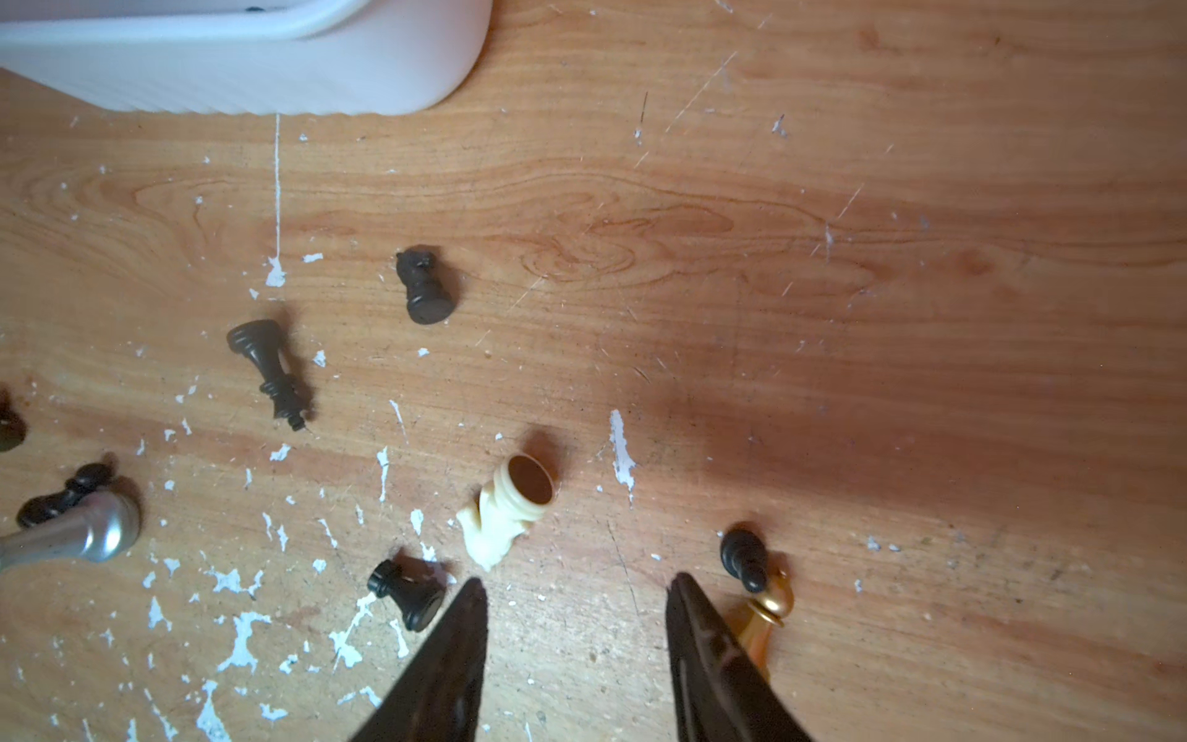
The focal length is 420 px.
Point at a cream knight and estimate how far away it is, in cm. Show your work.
Pixel: (508, 511)
Endpoints: (466, 548), (543, 468)
Apparent size = sqrt((543 - 466)^2 + (548 - 468)^2) = 111 px
Real size ≈ 4.2 cm
Depth = focal length * real size / apparent size = 420 * 4.2 / 111 = 15.9 cm
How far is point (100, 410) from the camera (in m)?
0.21
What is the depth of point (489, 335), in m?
0.17
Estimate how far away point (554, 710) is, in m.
0.16
